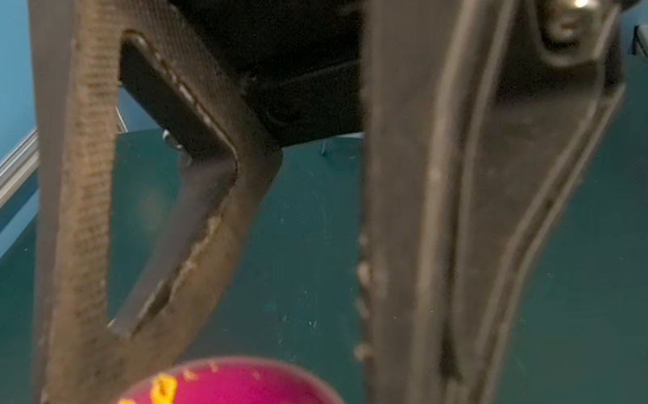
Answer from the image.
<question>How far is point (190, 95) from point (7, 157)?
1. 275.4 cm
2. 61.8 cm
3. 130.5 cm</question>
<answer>2. 61.8 cm</answer>
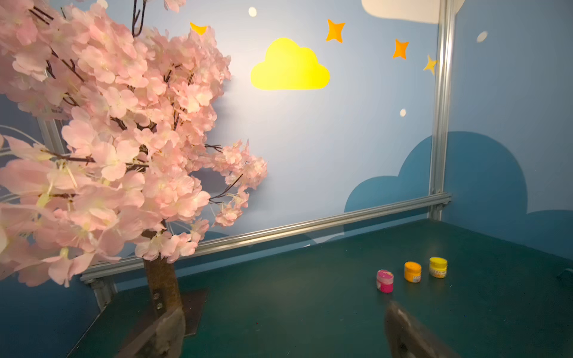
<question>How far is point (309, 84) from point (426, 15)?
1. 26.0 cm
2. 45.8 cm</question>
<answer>2. 45.8 cm</answer>
